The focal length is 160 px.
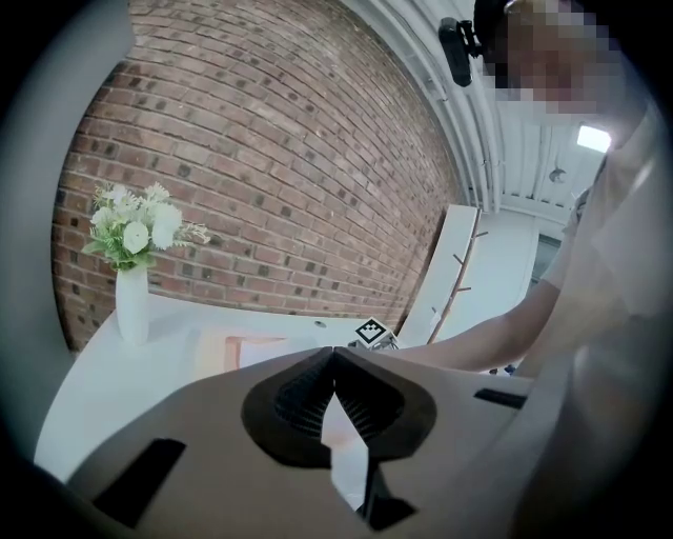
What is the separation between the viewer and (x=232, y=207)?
0.444 m

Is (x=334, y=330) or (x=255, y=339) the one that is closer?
(x=255, y=339)

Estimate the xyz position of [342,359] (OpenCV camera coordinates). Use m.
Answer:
(0.005, 0.057, 0.094)

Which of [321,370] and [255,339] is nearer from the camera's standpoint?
[321,370]

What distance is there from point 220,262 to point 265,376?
54.7 centimetres

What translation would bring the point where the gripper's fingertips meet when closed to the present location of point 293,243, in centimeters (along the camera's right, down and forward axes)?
(-17.0, -16.1, 50.3)

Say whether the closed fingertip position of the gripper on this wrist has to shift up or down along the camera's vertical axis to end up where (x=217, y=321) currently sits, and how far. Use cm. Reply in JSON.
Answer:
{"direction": "down", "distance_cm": 10.8}

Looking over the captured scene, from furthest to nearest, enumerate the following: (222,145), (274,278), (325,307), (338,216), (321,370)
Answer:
(325,307), (338,216), (274,278), (222,145), (321,370)

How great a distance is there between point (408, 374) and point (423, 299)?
4.901 ft

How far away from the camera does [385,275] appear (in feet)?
3.485

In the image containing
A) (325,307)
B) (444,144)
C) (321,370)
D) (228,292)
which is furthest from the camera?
(444,144)

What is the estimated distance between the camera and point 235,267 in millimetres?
508

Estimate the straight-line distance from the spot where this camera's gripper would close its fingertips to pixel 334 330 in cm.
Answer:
64.0

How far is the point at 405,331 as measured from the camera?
4.528 feet

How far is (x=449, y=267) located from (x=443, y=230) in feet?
1.234

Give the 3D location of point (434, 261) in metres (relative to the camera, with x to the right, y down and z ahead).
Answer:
(0.919, -0.085, 1.316)

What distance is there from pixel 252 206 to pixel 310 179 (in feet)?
0.801

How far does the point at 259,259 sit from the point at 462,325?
207.2 cm

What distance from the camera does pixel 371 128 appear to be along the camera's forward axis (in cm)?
63.2

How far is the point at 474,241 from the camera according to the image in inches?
34.18

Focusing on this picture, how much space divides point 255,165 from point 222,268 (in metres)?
0.367

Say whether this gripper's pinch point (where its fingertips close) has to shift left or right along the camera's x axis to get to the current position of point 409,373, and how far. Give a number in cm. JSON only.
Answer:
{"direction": "right", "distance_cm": 2.9}

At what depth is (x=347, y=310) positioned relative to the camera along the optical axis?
0.938m

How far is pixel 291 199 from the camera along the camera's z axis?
54.9 cm

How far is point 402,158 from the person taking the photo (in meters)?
0.816

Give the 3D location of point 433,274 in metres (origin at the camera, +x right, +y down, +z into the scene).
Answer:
(0.898, 0.031, 1.303)

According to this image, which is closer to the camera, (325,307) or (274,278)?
(274,278)
